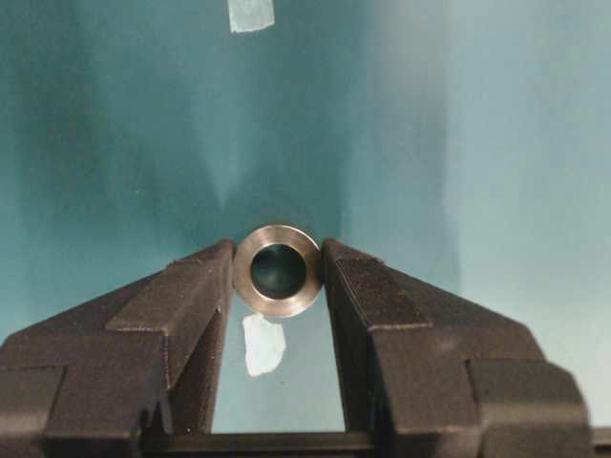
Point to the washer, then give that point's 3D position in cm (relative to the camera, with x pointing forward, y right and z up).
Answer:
[279, 270], at (17.4, -0.4, -1.3)

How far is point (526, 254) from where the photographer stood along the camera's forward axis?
0.169 metres

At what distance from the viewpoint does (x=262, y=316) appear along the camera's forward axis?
17.2cm

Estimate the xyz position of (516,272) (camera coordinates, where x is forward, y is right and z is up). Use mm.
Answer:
(170, 62, -13)

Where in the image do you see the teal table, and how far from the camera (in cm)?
(495,142), 16.5 cm

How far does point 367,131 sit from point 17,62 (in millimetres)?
95

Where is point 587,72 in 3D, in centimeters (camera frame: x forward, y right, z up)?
(16.3, 7.9, 4.1)

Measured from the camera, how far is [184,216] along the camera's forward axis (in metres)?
0.166

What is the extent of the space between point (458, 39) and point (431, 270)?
0.207 ft

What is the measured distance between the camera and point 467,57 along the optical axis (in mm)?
162

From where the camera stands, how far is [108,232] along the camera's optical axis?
0.550 ft

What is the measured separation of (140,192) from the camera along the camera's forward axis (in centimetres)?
16.6

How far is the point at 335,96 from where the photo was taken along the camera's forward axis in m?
0.163

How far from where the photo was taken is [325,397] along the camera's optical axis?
175 millimetres

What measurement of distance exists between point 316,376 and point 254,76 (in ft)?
0.280

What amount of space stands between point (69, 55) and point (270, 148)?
0.059 meters
